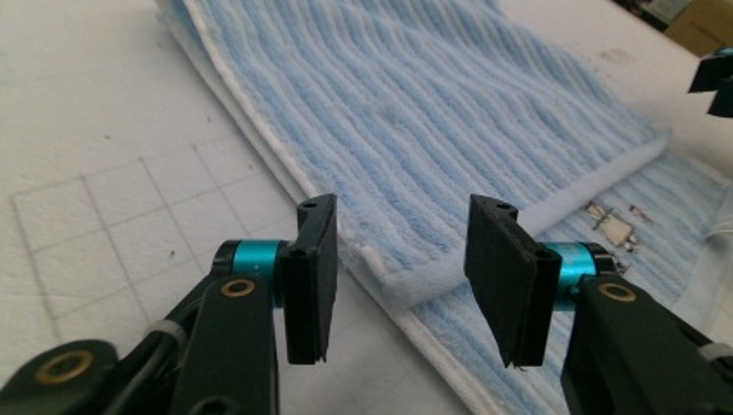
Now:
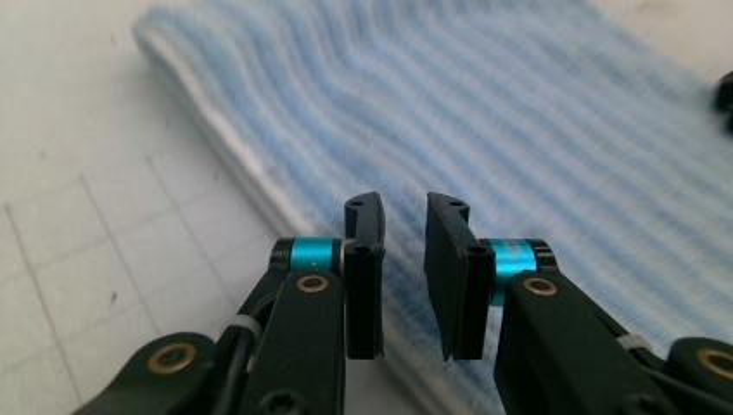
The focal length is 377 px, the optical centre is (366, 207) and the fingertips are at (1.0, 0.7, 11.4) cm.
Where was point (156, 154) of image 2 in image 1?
[200, 144]
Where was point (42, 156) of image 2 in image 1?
[107, 138]
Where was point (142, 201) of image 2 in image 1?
[190, 180]
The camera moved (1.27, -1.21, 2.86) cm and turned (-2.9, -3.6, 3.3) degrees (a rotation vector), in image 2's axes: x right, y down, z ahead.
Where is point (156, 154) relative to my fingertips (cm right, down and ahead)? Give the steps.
Match in image 1: (200, 144)
Lens distortion: small
Without the rotation = (200, 144) rotated by (2.9, 3.6, -3.3) degrees = (222, 135)
Disparity in x = 222 - 156 = 66 px
Pixels from centre = 222 - 366 = -144 px
Depth = (focal length · move right - pixels from centre · move ahead) / disparity = (377 · 1.27 - (-144) · 2.86) / 66 = (478.79 - (-411.84)) / 66 = 890.63 / 66 = 13.5 cm
Right of the camera = (x - centre x) · depth / focal length = (156 - 366) · 13.5 / 377 = -7.5 cm
Down from the camera = (y - centre y) · depth / focal length = (154 - 207) · 13.5 / 377 = -1.9 cm
Offset = (right, down, depth) - fingertips = (-7.5, -1.9, 13.5) - (1.0, 0.7, 11.4) = (-8.5, -2.6, 2.1) cm
Between the fingers? no
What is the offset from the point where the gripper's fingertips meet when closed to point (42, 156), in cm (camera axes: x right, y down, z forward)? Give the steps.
Match in image 1: (107, 138)
Lens distortion: small
Without the rotation = (107, 138) rotated by (2.9, 3.6, -3.3) degrees = (134, 135)
Disparity in x = 134 - 42 = 92 px
Pixels from centre = 134 - 366 = -232 px
Depth = (focal length · move right - pixels from centre · move ahead) / disparity = (377 · 1.27 - (-232) · 2.86) / 92 = (478.79 - (-663.52)) / 92 = 1142.31 / 92 = 12.4 cm
Right of the camera = (x - centre x) · depth / focal length = (42 - 366) · 12.4 / 377 = -10.7 cm
Down from the camera = (y - centre y) · depth / focal length = (156 - 207) · 12.4 / 377 = -1.7 cm
Offset = (right, down, depth) - fingertips = (-10.7, -1.7, 12.4) - (1.0, 0.7, 11.4) = (-11.7, -2.4, 1.0) cm
Between the fingers? no
